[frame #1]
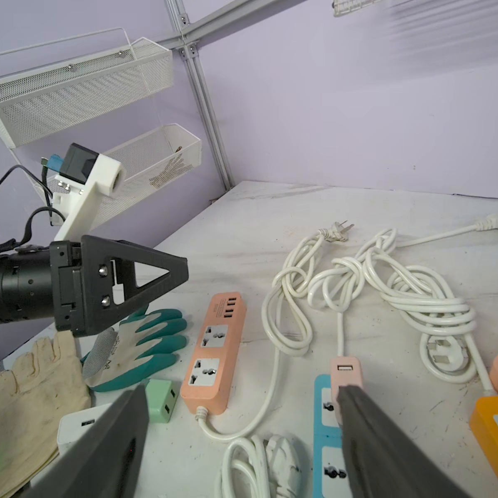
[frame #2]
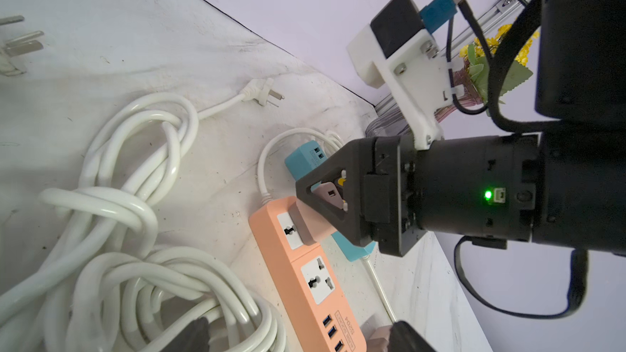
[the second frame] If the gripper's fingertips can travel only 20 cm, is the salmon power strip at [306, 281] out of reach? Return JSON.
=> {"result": false}
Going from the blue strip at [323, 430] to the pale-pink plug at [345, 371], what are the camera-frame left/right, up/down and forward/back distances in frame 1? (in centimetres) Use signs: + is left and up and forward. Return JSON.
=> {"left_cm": -2.8, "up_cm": 4.1, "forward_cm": 2.1}
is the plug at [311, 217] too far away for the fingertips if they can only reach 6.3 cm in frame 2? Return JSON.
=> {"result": true}
